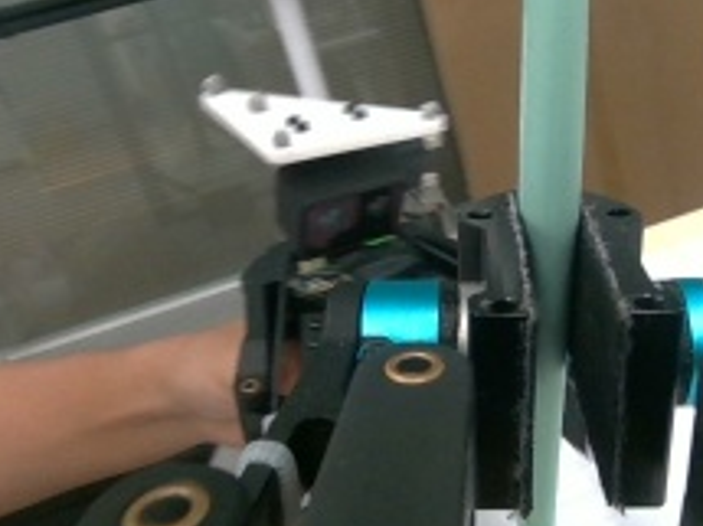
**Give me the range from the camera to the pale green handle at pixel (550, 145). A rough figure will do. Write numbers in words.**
nine centimetres

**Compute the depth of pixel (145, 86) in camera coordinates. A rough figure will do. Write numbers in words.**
two hundred forty-four centimetres

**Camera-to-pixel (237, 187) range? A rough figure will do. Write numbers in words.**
two hundred fifty-seven centimetres

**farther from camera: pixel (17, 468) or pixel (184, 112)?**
pixel (184, 112)

